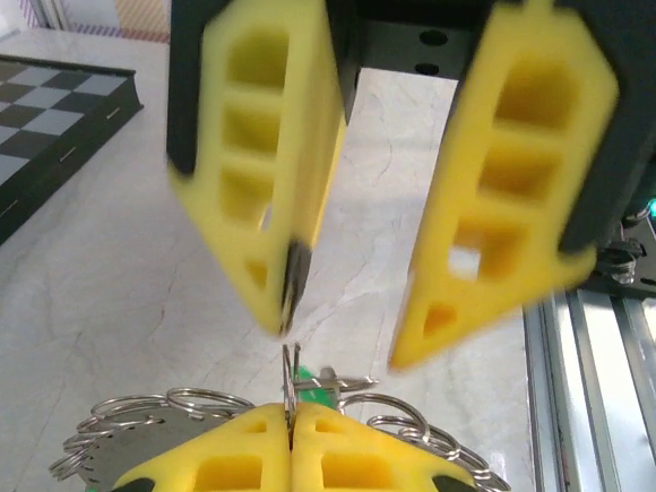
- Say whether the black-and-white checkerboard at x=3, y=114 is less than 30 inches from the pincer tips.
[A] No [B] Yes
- [B] Yes
